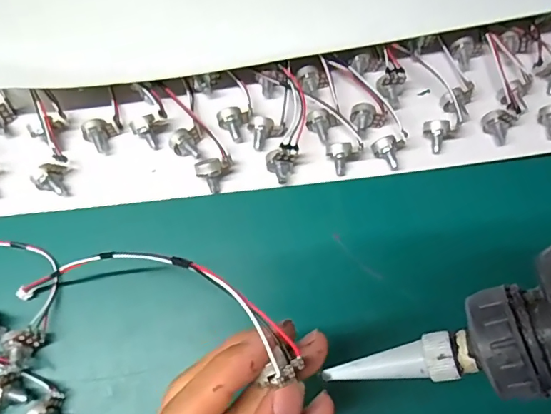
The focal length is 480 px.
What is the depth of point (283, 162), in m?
0.292
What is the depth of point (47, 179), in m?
0.288
